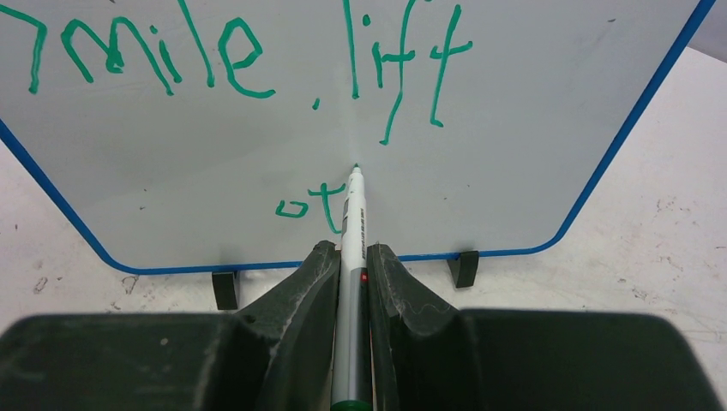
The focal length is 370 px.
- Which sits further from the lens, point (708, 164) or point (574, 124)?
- point (708, 164)
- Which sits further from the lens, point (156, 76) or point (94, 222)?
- point (94, 222)
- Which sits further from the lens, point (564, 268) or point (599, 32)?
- point (564, 268)
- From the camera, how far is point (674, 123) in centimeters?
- 36.5 centimetres
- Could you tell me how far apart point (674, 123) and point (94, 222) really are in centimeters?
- 49.6 centimetres
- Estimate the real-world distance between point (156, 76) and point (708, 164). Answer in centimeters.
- 44.9 centimetres
